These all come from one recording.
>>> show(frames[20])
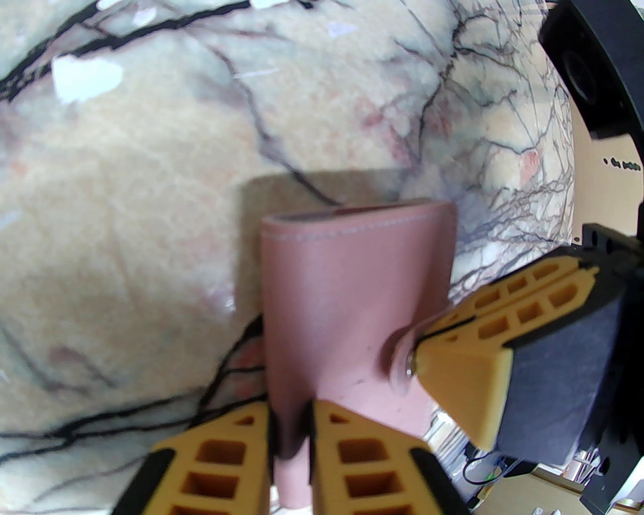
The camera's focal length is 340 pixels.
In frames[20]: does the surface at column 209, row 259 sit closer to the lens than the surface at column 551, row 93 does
Yes
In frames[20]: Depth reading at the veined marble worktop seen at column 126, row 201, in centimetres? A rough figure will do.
Approximately 6 centimetres
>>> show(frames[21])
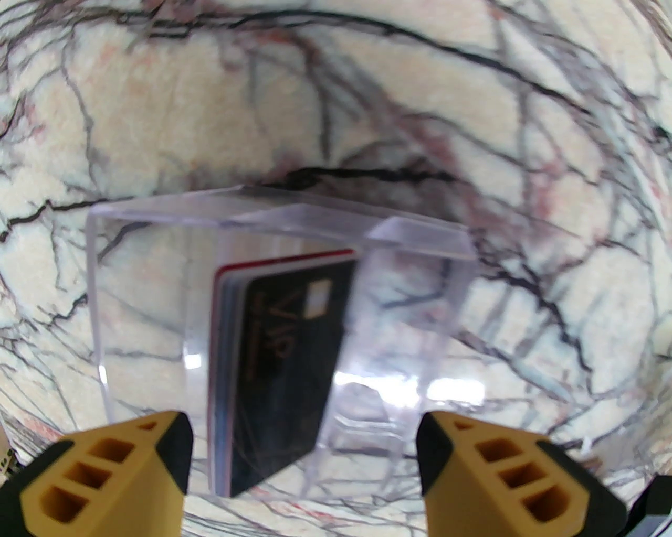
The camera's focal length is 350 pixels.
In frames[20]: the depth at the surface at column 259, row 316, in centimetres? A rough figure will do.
Approximately 8 centimetres
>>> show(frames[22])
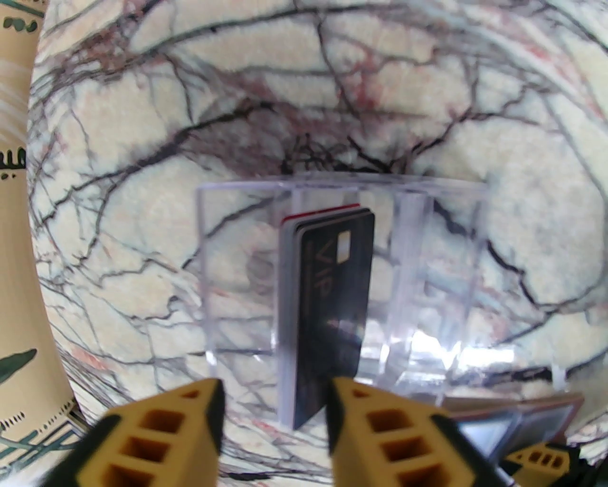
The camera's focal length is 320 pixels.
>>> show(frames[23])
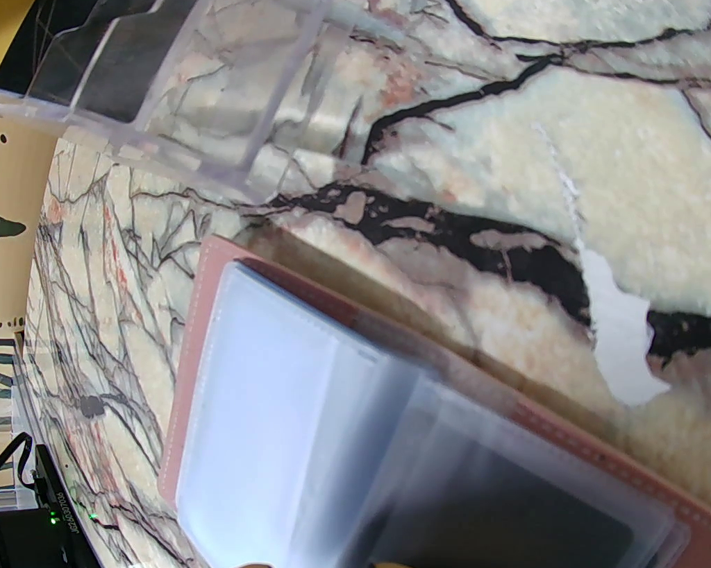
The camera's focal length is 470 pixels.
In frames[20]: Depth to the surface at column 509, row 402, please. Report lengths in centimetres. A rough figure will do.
Approximately 6 centimetres
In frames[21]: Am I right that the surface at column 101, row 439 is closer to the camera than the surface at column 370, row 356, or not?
Yes
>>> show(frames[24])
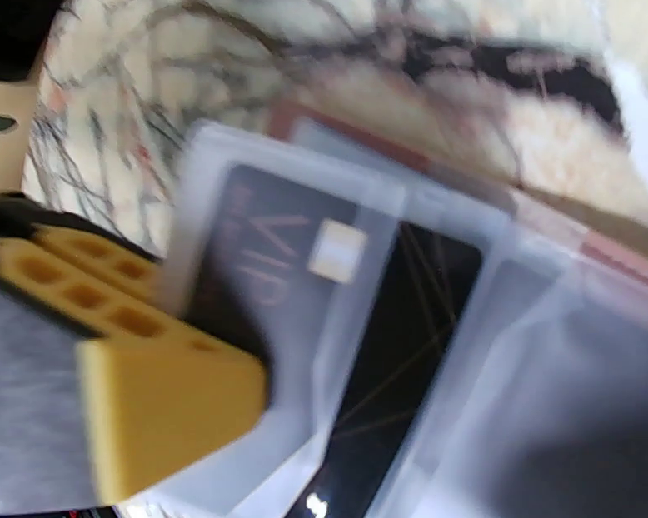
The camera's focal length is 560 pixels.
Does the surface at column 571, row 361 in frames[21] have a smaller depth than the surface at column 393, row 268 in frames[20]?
No
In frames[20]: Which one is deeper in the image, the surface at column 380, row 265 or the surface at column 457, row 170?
The surface at column 457, row 170
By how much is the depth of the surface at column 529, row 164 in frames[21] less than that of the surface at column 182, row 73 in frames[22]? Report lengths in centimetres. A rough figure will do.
5 centimetres
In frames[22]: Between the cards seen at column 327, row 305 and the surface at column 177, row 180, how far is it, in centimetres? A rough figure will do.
Approximately 12 centimetres
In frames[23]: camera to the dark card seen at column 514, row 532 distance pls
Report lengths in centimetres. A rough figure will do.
Approximately 8 centimetres
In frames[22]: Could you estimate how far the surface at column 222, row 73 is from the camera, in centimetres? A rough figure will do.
Approximately 16 centimetres
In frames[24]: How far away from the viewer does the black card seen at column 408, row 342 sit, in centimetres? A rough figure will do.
Approximately 11 centimetres
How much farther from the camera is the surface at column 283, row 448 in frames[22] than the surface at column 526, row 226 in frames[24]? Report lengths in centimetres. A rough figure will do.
10 centimetres
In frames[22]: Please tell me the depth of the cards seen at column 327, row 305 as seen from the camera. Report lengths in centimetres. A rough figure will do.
Approximately 11 centimetres
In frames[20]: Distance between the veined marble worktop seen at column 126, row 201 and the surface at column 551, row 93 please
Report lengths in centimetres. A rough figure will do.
Approximately 38 centimetres
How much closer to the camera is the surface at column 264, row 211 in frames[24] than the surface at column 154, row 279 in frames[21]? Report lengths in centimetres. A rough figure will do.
3 centimetres
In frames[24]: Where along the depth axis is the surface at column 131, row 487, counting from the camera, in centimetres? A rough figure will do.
Approximately 9 centimetres
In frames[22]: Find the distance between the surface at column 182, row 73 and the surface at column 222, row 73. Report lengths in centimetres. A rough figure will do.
Approximately 3 centimetres
